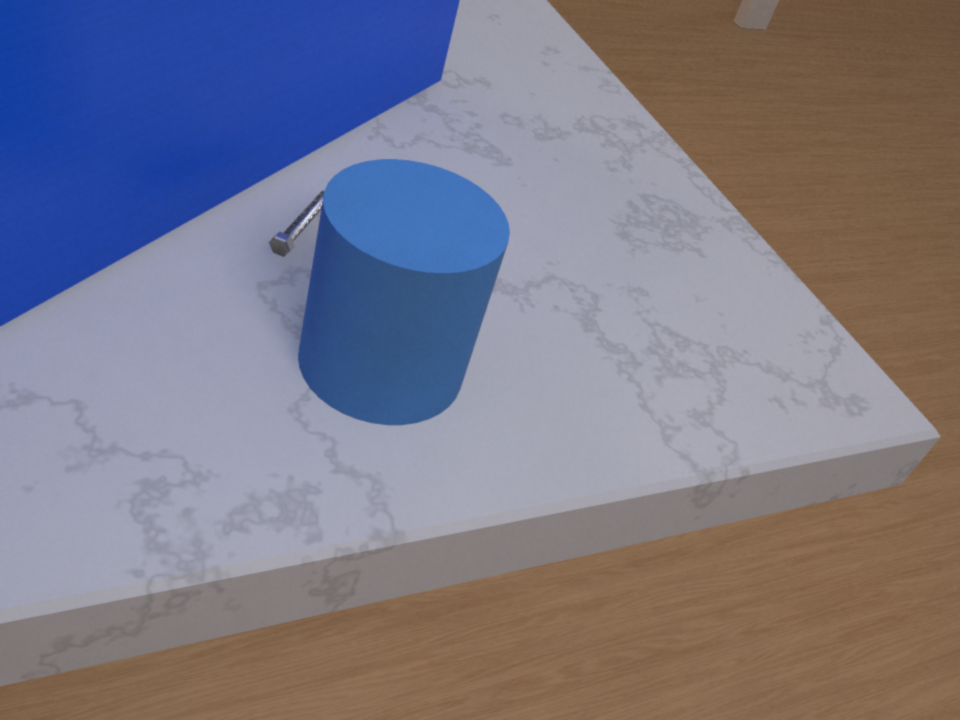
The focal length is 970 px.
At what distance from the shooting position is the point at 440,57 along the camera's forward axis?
14.91 inches

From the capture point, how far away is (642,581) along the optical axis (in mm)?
1075

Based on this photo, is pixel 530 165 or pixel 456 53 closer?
pixel 530 165

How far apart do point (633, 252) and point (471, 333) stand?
0.11 meters

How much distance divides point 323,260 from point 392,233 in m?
0.02

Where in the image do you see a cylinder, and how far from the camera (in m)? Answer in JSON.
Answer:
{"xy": [398, 289], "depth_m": 0.219}

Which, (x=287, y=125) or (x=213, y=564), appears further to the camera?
(x=287, y=125)

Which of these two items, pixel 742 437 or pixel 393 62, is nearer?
pixel 742 437

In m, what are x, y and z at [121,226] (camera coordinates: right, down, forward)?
(-0.096, -0.036, 0.260)

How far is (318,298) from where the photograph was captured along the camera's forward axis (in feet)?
0.77

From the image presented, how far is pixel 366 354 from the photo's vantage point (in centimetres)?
23.4

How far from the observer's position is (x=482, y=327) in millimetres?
287

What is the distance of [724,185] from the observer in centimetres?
179.3

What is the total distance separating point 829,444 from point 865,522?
1.04m

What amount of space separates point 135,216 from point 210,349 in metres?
0.04

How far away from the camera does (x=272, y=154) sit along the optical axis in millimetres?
308

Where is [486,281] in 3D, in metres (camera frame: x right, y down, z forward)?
(0.002, -0.019, 0.229)

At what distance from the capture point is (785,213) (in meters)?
1.77
